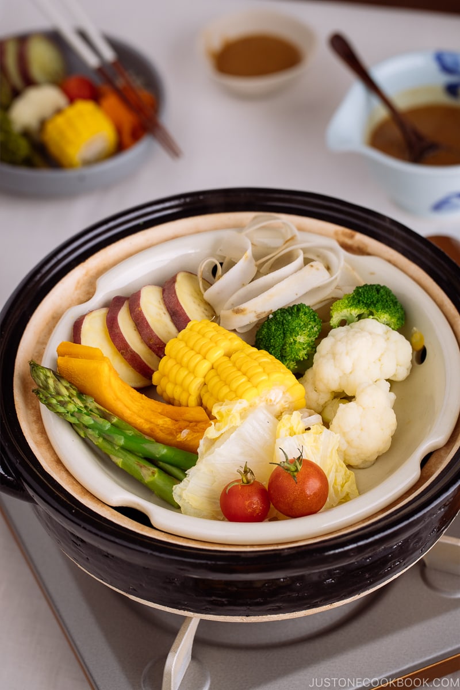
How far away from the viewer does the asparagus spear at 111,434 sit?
22.4 in
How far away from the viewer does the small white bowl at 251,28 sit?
37.2 in
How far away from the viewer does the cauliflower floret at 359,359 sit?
23.4 in
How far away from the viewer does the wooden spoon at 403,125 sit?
31.8 in
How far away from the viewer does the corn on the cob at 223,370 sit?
23.0 in
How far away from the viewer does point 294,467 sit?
20.6 in
